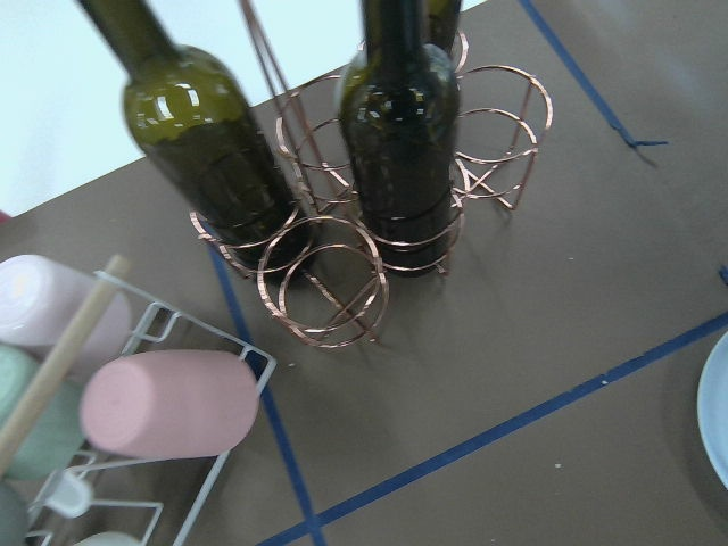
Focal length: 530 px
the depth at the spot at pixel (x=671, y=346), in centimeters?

44.0 cm

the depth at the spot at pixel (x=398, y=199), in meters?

0.347 m

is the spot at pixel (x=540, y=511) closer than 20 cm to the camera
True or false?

false

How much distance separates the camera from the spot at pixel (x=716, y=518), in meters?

0.397 m

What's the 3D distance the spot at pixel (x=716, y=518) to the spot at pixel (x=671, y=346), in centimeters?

13.2 cm

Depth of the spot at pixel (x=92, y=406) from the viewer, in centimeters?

31.1 cm

